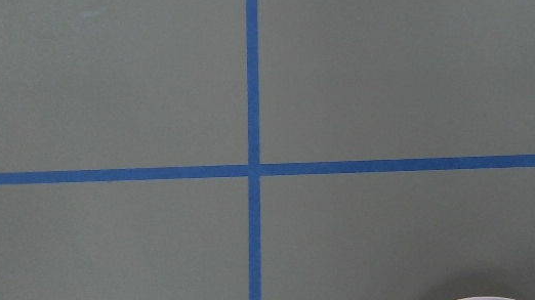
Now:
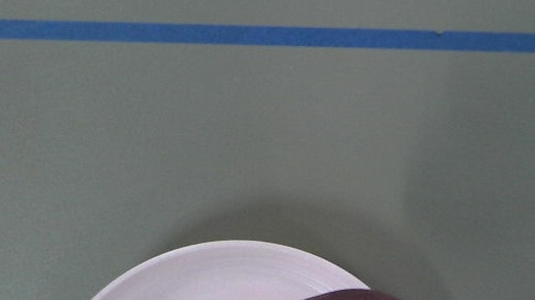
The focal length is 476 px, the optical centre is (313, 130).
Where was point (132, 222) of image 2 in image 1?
[397, 287]
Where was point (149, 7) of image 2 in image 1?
[397, 137]
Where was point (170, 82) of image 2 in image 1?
[416, 186]
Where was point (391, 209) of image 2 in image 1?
out of view
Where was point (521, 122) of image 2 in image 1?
out of view
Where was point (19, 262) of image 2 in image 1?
out of view
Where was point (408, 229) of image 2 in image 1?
out of view
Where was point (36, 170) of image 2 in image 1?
[327, 254]
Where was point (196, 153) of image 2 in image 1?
[438, 234]
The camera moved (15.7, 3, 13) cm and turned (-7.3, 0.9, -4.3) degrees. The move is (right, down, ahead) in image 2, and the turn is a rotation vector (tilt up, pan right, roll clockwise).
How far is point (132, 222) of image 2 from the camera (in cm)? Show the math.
Same point in image 1: (397, 287)
Lens distortion: small
Corrected for the turn = (397, 287) rotated by (7.3, -0.9, 4.3) degrees = (377, 227)
Parallax in x = 377 - 132 = 245 px
Pixels from centre = 377 - 313 = 64 px
Depth = (focal length * move right - pixels from centre * move ahead) / parallax = (476 * 15.7 - 64 * 13) / 245 = (7473.2 - 832) / 245 = 6641.2 / 245 = 27.1 cm
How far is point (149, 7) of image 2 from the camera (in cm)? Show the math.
Same point in image 1: (397, 137)
Lens distortion: small
Corrected for the turn = (397, 137) rotated by (7.3, -0.9, 4.3) degrees = (391, 82)
Parallax in x = 391 - 149 = 242 px
Pixels from centre = 391 - 313 = 78 px
Depth = (focal length * move right - pixels from centre * move ahead) / parallax = (476 * 15.7 - 78 * 13) / 242 = (7473.2 - 1014) / 242 = 6459.2 / 242 = 26.7 cm
